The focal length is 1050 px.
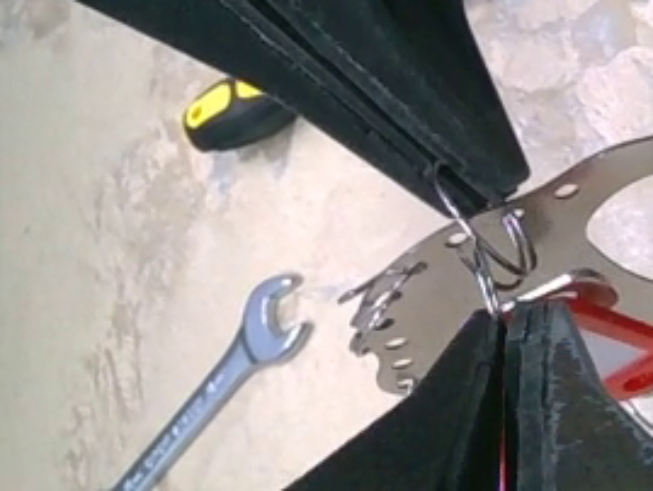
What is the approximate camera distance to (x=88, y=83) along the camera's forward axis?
602 millimetres

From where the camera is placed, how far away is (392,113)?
0.492 feet

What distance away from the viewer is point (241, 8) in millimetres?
136

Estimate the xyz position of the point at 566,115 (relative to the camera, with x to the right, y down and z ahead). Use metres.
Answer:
(0.085, -0.046, 0.362)

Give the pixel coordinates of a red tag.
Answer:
[629,351]

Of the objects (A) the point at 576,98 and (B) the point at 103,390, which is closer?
(A) the point at 576,98

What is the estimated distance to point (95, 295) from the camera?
1.809 ft

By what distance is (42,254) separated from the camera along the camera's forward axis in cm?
59.7

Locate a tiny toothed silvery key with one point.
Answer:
(384,322)

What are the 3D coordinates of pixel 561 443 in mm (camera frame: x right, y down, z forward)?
(22, 18, 96)

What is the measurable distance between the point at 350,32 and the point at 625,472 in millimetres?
72

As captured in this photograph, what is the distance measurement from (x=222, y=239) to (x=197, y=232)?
0.019 metres

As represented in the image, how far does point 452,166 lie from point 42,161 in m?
0.493

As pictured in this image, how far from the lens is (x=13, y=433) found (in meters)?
0.578

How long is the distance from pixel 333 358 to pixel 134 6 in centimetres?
29.8

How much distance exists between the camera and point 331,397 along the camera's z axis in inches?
16.51

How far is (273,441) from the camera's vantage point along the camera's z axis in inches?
17.28
